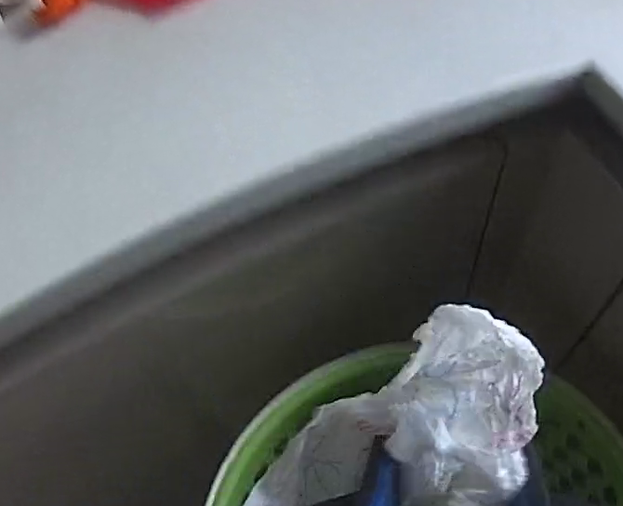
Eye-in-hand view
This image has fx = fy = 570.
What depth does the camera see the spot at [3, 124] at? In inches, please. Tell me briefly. Measured from the camera, the spot at [3, 124] is 10.1 inches away.
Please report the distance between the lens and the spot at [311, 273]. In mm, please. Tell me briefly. The range from the camera to the spot at [311, 273] is 295 millimeters.
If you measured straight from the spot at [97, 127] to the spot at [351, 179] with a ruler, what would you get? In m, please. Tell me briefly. The real-world distance between the spot at [97, 127] and the spot at [351, 179] is approximately 0.118 meters.
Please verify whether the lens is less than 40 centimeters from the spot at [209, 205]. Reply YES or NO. YES
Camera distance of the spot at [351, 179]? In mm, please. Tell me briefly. Looking through the camera, the spot at [351, 179] is about 251 millimeters away.
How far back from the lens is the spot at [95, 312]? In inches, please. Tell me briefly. In camera coordinates, the spot at [95, 312] has a depth of 9.3 inches.
